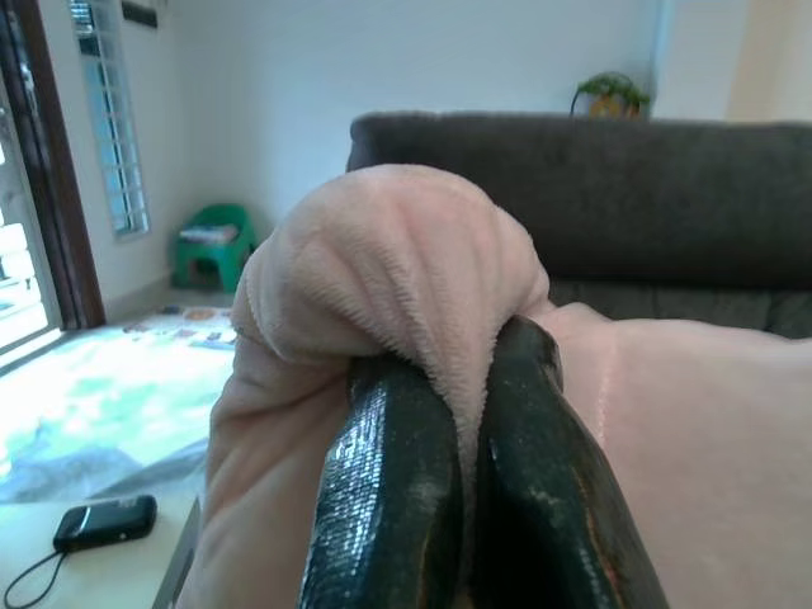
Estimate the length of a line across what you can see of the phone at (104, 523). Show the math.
Actual size ≈ 6.2 cm
Edge pixels: (100, 503), (109, 543)
Apparent size = sqrt((109 - 100)^2 + (543 - 503)^2) = 41 px
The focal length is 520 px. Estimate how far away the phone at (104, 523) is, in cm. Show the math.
Depth = focal length * actual size / apparent size = 520 * 6.2 / 41 = 78.6 cm
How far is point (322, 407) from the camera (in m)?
0.109
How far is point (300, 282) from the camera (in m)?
0.078
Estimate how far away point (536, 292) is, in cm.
10.7
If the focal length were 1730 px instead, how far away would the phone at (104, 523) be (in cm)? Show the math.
Depth = focal length * actual size / apparent size = 1730 * 6.2 / 41 = 261.6 cm
